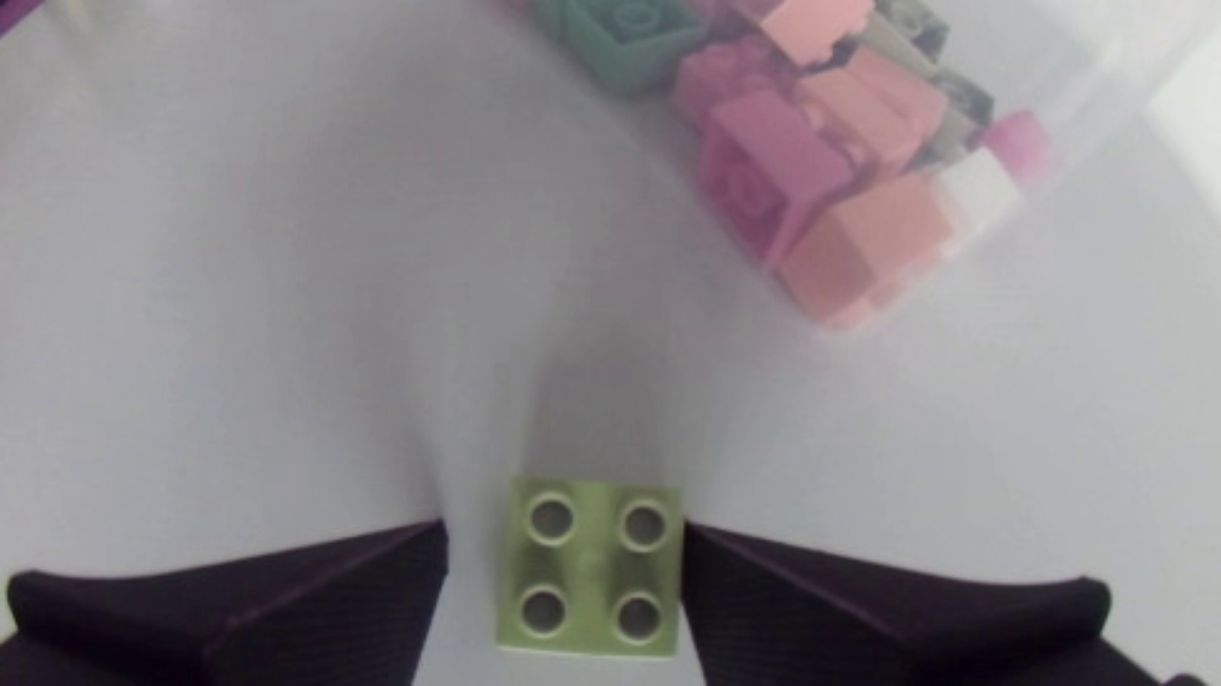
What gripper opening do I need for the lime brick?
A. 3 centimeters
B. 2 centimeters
A
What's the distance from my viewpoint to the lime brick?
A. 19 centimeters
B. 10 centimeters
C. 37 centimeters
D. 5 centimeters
B
